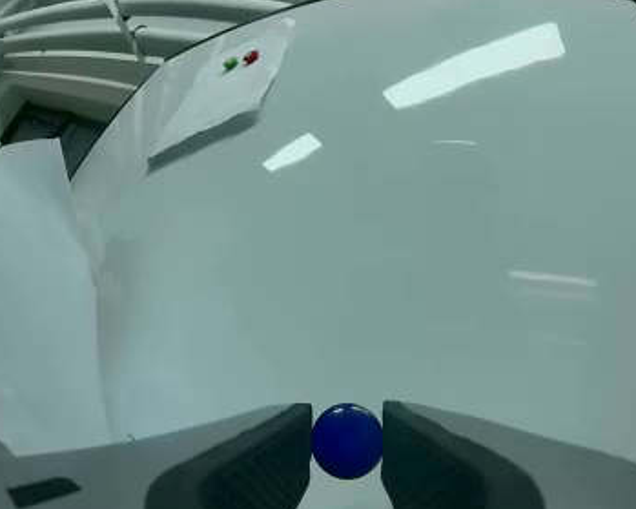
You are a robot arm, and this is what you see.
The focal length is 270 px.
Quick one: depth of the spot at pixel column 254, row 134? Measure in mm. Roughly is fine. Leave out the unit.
279
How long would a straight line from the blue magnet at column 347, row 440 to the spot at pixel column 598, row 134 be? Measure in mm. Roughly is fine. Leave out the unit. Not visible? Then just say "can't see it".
243
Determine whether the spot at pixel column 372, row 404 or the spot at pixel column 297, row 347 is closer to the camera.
spot at pixel column 372, row 404
